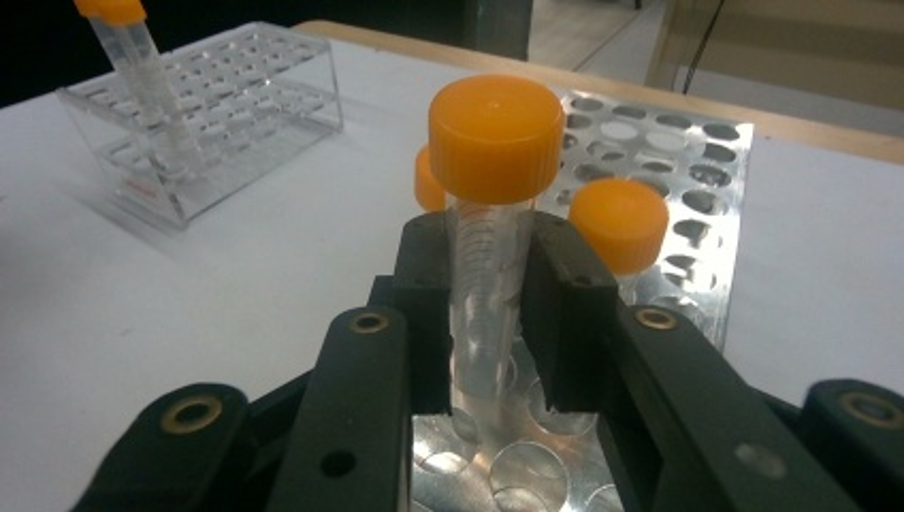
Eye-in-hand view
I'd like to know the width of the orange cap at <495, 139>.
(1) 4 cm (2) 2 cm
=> (2) 2 cm
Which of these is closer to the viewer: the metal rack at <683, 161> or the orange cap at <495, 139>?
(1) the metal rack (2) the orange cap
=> (2) the orange cap
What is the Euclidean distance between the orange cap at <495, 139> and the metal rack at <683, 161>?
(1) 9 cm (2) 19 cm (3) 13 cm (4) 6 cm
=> (2) 19 cm
